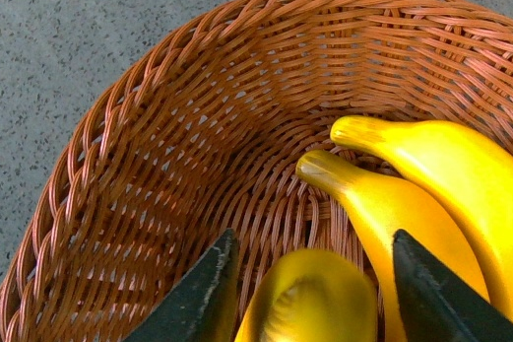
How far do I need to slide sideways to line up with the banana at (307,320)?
0.2 cm left
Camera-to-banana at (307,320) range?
9.3 cm
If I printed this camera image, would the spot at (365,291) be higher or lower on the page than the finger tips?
lower
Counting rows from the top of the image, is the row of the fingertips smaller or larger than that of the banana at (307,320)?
smaller
